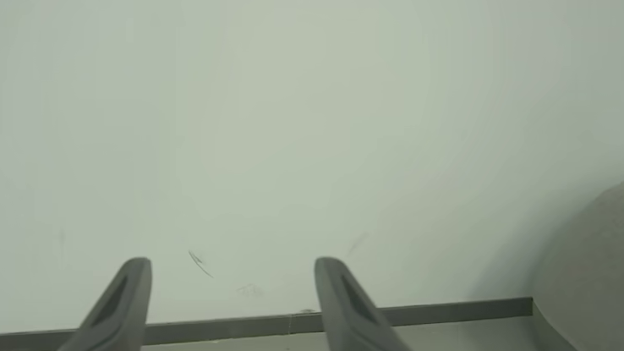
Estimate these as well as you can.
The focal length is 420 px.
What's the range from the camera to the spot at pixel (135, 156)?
From where the picture was taken, the spot at pixel (135, 156) is about 21.1 inches away.

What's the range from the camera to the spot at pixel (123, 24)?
From where the picture was taken, the spot at pixel (123, 24) is about 18.4 inches away.

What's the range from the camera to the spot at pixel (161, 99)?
From where the picture was taken, the spot at pixel (161, 99) is about 20.2 inches away.

